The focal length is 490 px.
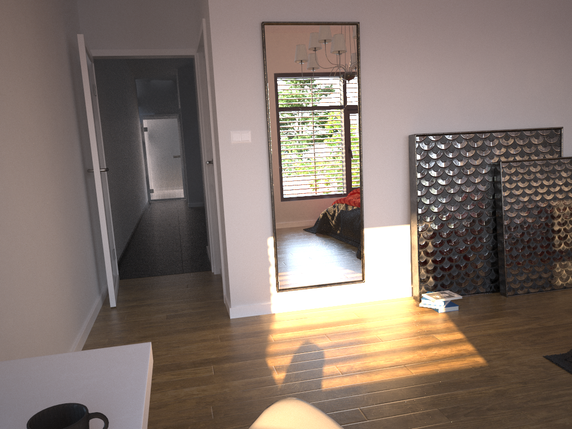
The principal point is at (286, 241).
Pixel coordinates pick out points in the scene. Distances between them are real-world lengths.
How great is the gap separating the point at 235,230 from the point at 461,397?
1.84 metres

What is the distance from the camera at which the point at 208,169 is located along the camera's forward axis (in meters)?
4.68

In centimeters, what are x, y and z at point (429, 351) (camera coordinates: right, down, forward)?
(83, 63, 286)

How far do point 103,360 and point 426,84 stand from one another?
321cm

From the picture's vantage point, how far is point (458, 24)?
3.58 meters

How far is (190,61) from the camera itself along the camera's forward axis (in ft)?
31.6

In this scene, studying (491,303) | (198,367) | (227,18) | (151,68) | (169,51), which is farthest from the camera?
(151,68)

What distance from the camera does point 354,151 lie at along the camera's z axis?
3.56 metres

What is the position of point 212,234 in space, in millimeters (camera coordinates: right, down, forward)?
(-713, -66, 4802)

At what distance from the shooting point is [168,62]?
9624 millimetres

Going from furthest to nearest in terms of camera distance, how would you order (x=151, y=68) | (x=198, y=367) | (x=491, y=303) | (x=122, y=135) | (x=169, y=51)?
(x=151, y=68)
(x=122, y=135)
(x=169, y=51)
(x=491, y=303)
(x=198, y=367)

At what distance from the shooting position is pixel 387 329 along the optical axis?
3.22 meters

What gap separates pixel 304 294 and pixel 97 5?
312 centimetres

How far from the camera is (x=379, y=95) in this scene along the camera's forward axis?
3545mm

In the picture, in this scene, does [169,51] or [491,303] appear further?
[169,51]

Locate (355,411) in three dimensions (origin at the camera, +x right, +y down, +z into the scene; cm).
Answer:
(32, 77, 225)

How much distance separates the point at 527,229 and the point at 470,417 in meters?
2.07

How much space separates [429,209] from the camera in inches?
144

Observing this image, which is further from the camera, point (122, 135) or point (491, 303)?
point (122, 135)

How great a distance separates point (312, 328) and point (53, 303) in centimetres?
159

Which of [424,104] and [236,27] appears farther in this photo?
[424,104]

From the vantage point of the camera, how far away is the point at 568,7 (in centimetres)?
375

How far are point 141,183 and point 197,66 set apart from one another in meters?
6.19
